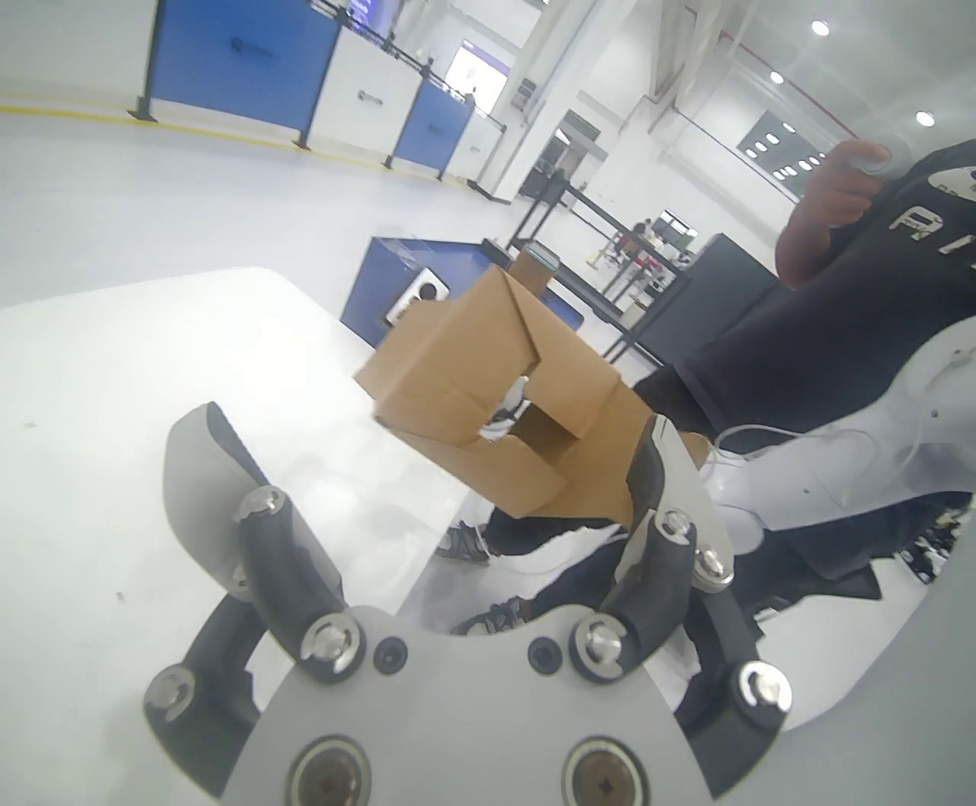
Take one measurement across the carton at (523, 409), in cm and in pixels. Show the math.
Real size ≈ 8.5 cm
Endpoints: (465, 483), (580, 338)
Size in pixels = √((580 - 465)² + (483 - 338)²) = 185 px
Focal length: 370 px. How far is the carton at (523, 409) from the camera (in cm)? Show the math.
Depth = focal length × real size / size in pixels = 370 × 8.5 / 185 = 17.0 cm
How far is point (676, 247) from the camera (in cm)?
639.7
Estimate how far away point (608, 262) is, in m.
6.089
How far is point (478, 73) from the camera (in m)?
5.111
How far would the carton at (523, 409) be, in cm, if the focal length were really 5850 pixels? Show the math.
Depth = focal length × real size / size in pixels = 5850 × 8.5 / 185 = 268.8 cm
